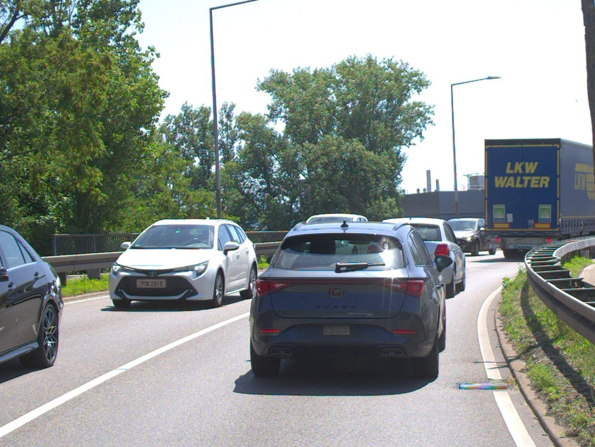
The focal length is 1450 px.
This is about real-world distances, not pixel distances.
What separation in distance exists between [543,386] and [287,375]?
97.5 inches

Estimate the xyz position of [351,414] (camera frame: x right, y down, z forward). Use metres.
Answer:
(0.41, 1.44, 11.01)

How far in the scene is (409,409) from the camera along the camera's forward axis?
11.3 m

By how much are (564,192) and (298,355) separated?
36.3 meters

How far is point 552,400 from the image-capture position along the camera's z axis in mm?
11136

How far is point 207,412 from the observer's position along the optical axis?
1117 cm

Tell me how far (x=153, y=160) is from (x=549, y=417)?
102 ft

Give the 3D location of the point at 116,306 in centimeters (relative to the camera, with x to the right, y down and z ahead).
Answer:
(-294, 134, 2366)

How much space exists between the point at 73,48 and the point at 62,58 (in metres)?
0.49

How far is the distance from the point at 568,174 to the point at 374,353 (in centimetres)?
3600

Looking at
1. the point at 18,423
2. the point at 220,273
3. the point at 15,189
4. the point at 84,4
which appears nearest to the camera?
the point at 18,423

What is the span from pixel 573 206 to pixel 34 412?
125ft

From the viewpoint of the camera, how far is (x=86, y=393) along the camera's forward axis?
40.8 feet

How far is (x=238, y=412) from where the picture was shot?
36.8 feet

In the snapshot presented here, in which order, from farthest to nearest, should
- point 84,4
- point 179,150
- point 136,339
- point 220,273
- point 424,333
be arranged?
point 179,150
point 84,4
point 220,273
point 136,339
point 424,333

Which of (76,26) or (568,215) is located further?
(568,215)

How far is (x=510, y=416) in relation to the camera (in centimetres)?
1084

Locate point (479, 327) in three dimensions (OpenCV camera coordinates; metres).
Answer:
(2.37, 1.35, 18.88)

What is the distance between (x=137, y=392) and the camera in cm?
1250

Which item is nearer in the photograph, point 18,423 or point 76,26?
point 18,423

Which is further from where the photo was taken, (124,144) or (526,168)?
(526,168)

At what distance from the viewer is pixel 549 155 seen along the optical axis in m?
47.7

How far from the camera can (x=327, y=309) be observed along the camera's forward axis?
12297 mm
